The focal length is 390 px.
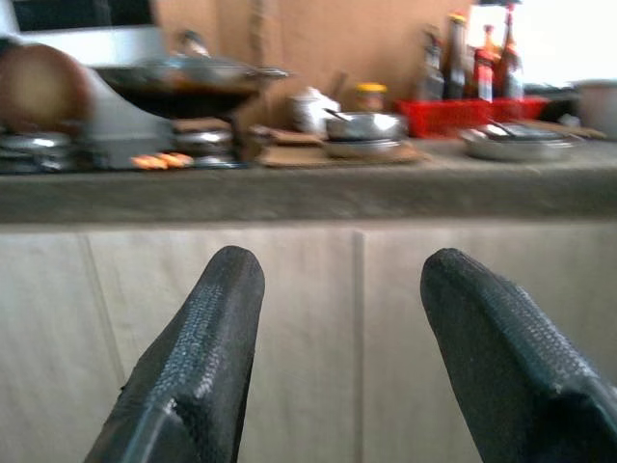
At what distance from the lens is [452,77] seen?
0.911 meters

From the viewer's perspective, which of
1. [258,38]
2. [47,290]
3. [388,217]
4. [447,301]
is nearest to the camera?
[447,301]

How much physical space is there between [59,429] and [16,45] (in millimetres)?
1023

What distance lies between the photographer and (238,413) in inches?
2.70

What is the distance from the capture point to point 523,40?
1.031m

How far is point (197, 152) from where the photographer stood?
0.821 meters

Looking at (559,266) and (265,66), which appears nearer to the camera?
(559,266)

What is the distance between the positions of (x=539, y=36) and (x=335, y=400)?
1.034m

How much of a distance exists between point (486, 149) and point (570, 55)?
25.56 inches

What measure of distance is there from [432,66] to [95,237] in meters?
0.783

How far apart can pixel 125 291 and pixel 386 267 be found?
1.522 feet

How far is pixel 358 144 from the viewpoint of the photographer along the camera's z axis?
631 mm

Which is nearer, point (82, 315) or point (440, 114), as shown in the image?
point (82, 315)

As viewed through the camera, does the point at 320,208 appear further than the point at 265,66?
No

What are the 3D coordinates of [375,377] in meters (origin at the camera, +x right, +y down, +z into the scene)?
(0.127, 0.283, 0.736)

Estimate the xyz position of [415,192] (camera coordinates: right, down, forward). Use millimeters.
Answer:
(165, -53, 606)

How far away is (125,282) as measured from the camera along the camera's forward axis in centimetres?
70.1

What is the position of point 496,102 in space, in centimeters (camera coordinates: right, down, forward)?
(41.9, -27.4, 86.8)

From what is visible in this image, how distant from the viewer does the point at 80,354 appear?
2.553 feet

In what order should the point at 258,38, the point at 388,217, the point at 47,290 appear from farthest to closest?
the point at 258,38
the point at 47,290
the point at 388,217

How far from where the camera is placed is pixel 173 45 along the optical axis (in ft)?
3.383

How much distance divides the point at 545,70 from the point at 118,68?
41.33 inches

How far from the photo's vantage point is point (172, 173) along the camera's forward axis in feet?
2.080
